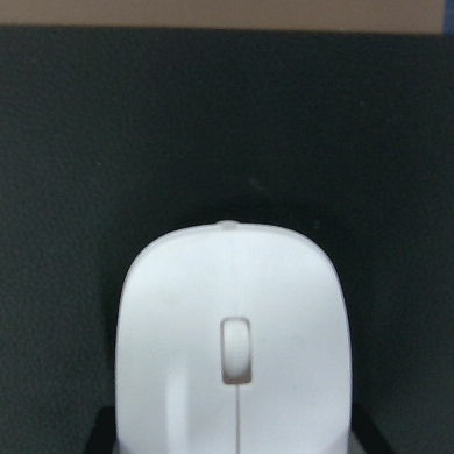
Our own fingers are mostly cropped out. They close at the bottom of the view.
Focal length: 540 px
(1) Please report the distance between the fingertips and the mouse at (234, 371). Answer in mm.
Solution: Approximately 35 mm.
